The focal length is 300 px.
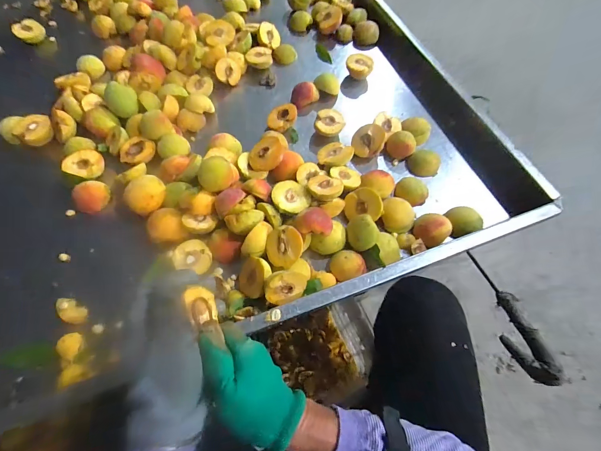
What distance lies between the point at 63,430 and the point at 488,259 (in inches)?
51.02

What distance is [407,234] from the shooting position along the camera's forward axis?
50.6 cm

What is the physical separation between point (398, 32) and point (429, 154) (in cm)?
41.2

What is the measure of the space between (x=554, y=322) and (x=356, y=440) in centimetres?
98.3

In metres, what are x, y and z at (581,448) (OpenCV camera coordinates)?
(0.691, 0.548, 0.726)

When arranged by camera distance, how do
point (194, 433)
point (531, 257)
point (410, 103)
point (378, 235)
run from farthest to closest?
point (531, 257), point (410, 103), point (378, 235), point (194, 433)

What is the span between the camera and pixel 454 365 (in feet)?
1.508

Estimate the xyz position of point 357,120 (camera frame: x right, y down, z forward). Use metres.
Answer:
(0.129, -0.237, 0.669)

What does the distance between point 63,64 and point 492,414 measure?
1465mm

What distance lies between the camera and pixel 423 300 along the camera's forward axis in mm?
507

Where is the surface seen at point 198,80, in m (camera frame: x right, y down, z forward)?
(-0.222, -0.315, 0.641)

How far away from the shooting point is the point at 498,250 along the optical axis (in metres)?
1.006

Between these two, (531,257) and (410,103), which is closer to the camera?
(410,103)

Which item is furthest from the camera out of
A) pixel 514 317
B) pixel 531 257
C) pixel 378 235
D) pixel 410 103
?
pixel 531 257

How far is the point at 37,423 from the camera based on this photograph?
2.117 feet

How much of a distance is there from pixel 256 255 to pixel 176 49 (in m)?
0.532

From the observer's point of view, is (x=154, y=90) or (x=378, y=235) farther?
(x=154, y=90)

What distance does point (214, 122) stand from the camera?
66.4 cm

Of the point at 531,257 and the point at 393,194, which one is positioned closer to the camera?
the point at 393,194

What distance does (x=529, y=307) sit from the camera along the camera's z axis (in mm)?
979

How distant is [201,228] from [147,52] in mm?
455

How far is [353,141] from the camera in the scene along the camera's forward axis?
587mm

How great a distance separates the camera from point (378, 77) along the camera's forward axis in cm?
73.0
